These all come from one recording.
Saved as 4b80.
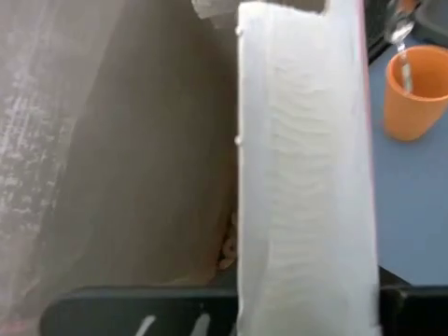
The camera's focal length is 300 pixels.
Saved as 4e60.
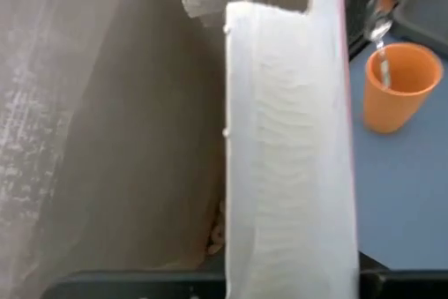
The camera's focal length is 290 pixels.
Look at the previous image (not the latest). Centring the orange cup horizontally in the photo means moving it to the left.
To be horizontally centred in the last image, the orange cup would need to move left.
